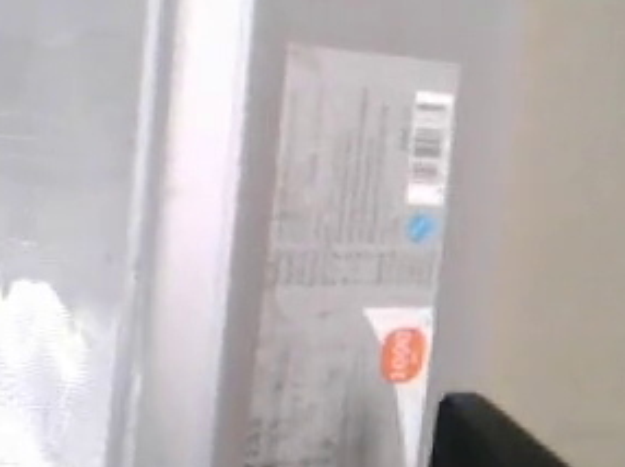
- What's the straight distance from the surface at (527, 315) over to the surface at (64, 228)?
- It comes to 7.3 centimetres.
- How far does the surface at (527, 315) lie from the point of view of this shot?
- Somewhere near 17.2 centimetres.
- What's the 3D distance the surface at (516, 149) to the surface at (593, 430)?
- About 4.5 centimetres.
- How far from the camera would you say the surface at (302, 22) is?
- 14.2 centimetres from the camera.
- What's the distance from my viewpoint to the surface at (516, 149)?
- Roughly 17.6 centimetres.
- how far apart the surface at (597, 461) and the surface at (57, 225)
- roughly 8.7 centimetres
- What's the camera's distance to the surface at (597, 461)?
- Roughly 16.1 centimetres from the viewpoint.
